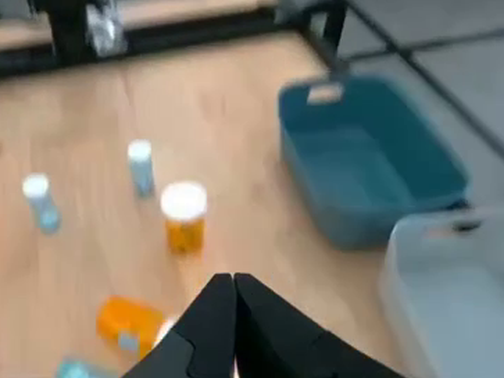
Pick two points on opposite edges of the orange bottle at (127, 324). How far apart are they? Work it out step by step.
Actual span ~ 3.8 cm
Endpoints: (118, 345), (138, 303)
Span in the image = sqrt((138 - 118)**2 + (345 - 303)**2) = 47 px
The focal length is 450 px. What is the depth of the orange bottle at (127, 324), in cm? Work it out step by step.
Depth = focal length * actual span / span in the image = 450 * 3.8 / 47 = 36.4 cm
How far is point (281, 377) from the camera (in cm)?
6.6
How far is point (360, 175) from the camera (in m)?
0.538
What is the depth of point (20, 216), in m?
0.511
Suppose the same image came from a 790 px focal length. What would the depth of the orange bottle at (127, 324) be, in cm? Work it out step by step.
Depth = focal length * actual span / span in the image = 790 * 3.8 / 47 = 63.9 cm
